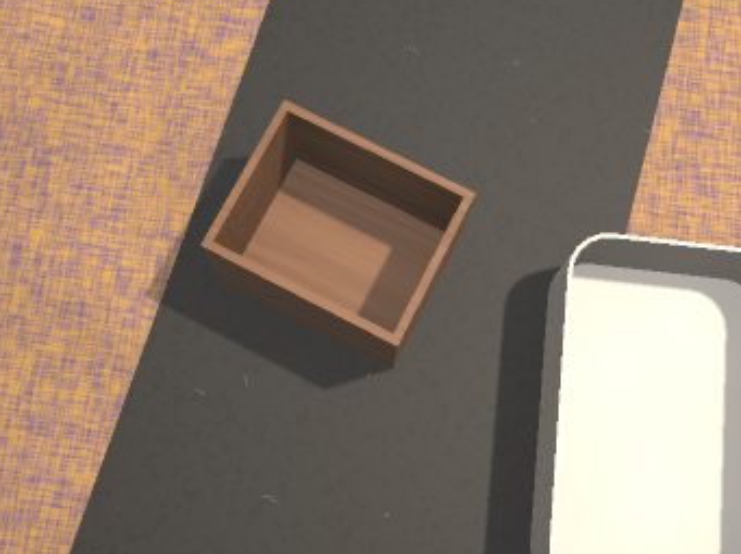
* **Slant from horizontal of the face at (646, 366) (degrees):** 0
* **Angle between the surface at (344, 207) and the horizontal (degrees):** 0
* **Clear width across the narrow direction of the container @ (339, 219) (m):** 0.07
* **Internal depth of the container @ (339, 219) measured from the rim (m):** 0.07
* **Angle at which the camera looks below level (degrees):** 78
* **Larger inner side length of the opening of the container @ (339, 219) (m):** 0.09
